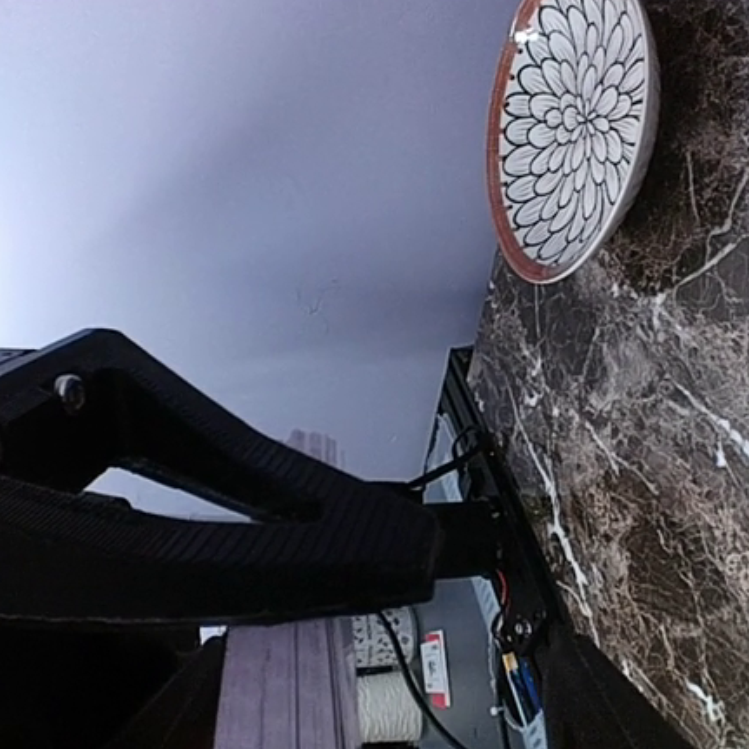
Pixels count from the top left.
To grab the petal-patterned plate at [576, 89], do I steer left or right?
Answer:
right
Would the hand remain short of the petal-patterned plate following a 140 mm forward move along its axis?
Answer:
Yes.
Vertically, in the tool's frame, how far is it from the tool tip's line to the petal-patterned plate? Give it in mm. Positive means down.
Answer:
-98
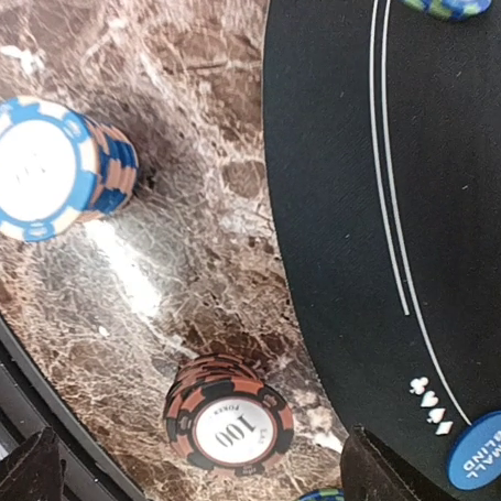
To grab the blue button disc, do I steer left or right?
Answer:
right
Would the hand remain short of the chip at [31, 165] following a 80 mm forward move along its axis?
Answer:
No.
Vertically, in the tool's frame, how far is it from the tool tip's line to the chip at [31, 165]? Give it in mm. Positive means down.
Answer:
-71
